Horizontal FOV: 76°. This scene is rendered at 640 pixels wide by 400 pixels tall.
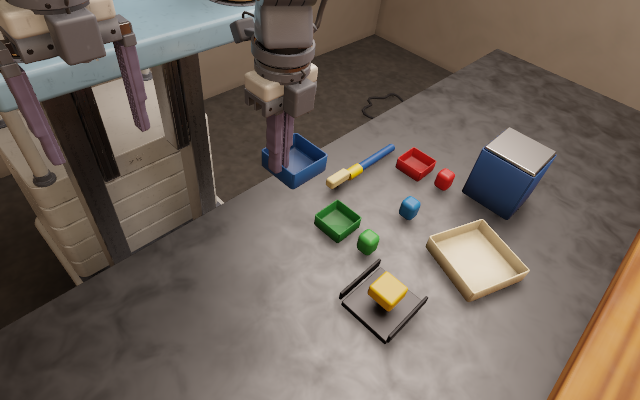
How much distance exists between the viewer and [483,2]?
2.60 m

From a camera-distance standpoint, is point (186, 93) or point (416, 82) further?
point (416, 82)

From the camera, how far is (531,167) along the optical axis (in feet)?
2.71

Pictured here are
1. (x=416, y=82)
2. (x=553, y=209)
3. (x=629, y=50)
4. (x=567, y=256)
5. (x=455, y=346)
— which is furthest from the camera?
(x=416, y=82)

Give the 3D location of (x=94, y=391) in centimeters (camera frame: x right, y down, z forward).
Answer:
(-32.2, 27.4, 58.5)

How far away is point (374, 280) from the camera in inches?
29.44

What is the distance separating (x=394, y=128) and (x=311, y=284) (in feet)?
1.80

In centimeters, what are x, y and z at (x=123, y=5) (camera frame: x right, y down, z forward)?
(-33.9, -33.6, 70.6)

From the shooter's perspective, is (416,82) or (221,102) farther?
(416,82)

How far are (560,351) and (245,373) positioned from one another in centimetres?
53.2

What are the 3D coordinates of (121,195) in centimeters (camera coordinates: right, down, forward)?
(-58.4, -1.3, 120.4)

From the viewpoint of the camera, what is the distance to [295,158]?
24.37 inches

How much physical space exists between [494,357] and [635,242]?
446 mm

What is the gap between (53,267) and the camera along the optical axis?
1.55 metres

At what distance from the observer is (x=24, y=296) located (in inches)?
57.51

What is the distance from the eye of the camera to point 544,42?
2459 mm

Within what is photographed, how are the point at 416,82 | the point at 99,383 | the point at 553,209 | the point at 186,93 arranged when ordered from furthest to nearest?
the point at 416,82 → the point at 186,93 → the point at 553,209 → the point at 99,383

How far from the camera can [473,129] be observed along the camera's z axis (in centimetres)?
114.7

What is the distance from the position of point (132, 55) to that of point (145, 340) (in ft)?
1.47

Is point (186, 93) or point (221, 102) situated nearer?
point (186, 93)

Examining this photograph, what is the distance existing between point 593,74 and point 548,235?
198.9 centimetres

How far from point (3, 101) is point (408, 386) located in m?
0.70

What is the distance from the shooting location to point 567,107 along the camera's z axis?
1.29 meters
